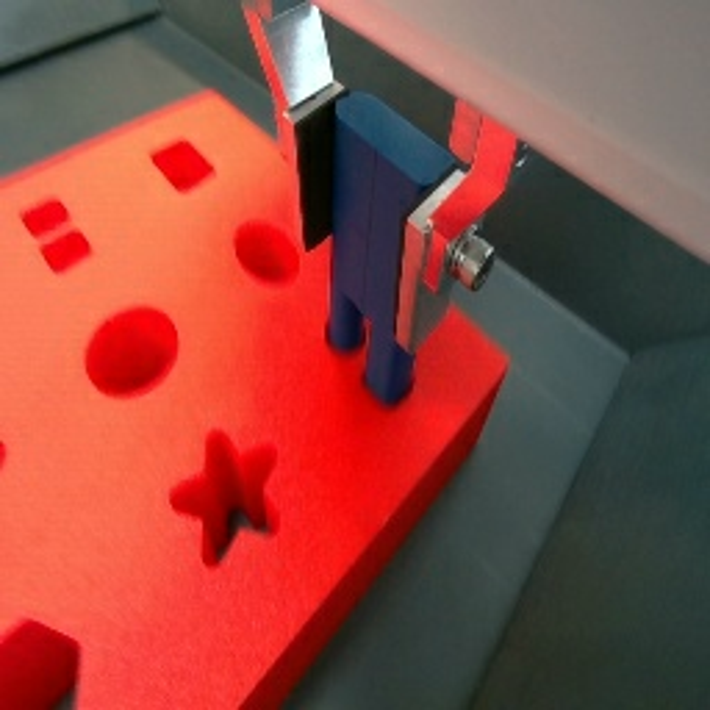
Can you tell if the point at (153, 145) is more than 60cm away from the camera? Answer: no
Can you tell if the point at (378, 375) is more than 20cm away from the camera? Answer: no
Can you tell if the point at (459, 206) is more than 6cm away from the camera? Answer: yes
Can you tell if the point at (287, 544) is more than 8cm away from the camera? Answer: yes
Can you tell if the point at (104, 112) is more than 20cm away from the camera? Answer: yes
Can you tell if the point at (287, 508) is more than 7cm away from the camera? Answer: yes
